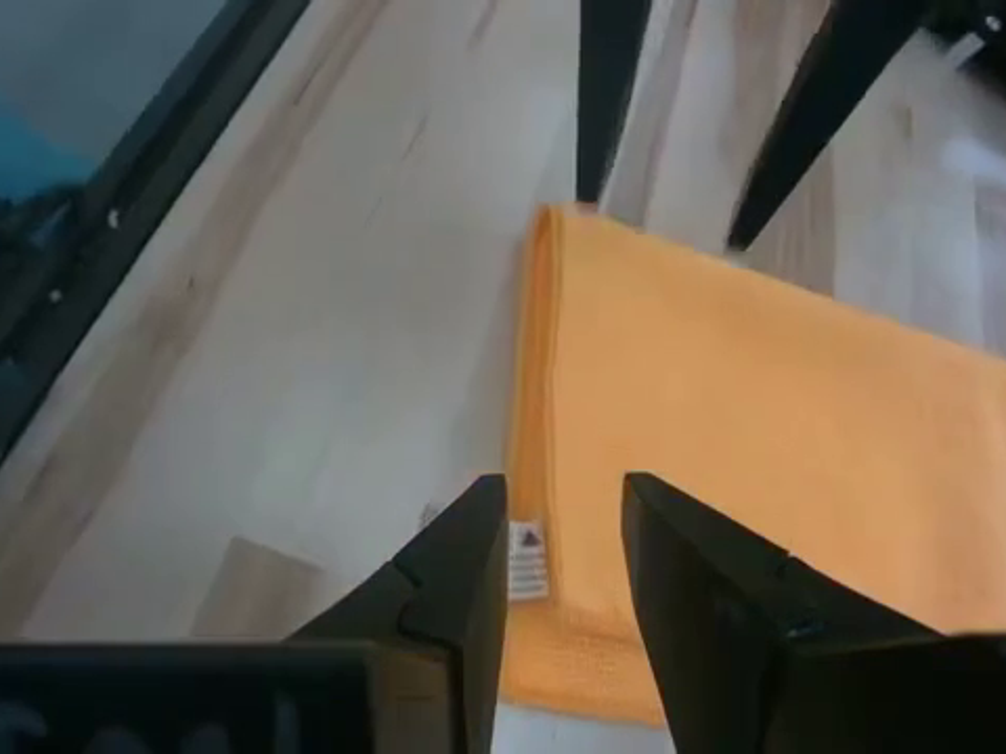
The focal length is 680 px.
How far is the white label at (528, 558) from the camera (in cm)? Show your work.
Actual size: about 2.1 cm
Edges: (528, 522), (528, 600)
Size in pixels = 600 - 522 = 78 px
Depth = focal length * actual size / size in pixels = 680 * 2.1 / 78 = 18.3 cm
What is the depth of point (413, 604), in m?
0.064
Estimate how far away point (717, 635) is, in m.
0.071
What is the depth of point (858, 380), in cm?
26.5
